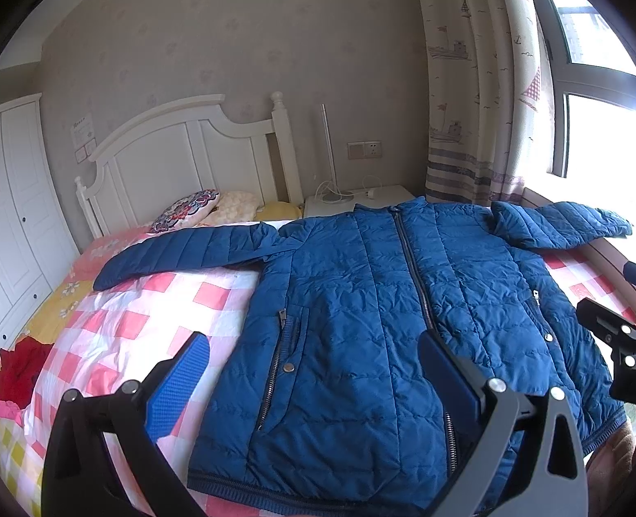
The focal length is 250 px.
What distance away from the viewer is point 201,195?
0.999m

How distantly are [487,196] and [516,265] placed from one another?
533 mm

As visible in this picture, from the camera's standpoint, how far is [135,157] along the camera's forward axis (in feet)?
3.421

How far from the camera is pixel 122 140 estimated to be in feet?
3.189

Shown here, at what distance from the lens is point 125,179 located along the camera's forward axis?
109.6 cm

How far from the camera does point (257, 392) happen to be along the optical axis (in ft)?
0.777

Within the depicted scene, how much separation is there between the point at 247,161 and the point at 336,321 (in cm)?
105.3

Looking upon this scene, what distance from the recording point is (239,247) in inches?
19.43

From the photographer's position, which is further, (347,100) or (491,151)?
(347,100)

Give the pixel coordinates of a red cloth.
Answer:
(17, 369)

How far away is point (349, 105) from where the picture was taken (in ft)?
3.388

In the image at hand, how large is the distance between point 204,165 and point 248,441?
1237mm

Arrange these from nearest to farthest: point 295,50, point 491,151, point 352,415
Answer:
point 352,415 → point 491,151 → point 295,50

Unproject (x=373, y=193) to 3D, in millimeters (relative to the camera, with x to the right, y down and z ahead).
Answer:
(264, -305, 1145)

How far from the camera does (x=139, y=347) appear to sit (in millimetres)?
274

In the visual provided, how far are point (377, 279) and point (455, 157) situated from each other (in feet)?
2.613

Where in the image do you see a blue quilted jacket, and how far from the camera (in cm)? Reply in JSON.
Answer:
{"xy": [368, 312], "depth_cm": 30.6}

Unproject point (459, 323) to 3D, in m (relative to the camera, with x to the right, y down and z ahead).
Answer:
(0.170, 0.076, 0.261)

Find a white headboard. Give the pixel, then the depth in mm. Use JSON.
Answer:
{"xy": [183, 156], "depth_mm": 1080}
